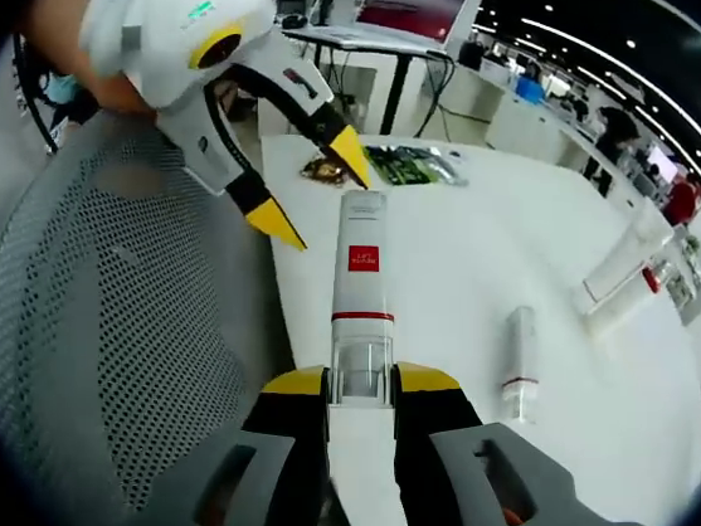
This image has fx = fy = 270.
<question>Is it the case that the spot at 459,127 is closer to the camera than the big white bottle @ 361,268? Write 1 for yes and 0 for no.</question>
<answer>0</answer>
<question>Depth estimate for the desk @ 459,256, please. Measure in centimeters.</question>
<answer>29.1 cm</answer>
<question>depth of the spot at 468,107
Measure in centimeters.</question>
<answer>297.2 cm</answer>
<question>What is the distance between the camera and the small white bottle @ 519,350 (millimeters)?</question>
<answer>193 mm</answer>
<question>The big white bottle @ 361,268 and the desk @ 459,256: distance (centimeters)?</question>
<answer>20.2 cm</answer>
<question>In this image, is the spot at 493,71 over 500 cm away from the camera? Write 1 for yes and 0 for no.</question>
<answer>0</answer>
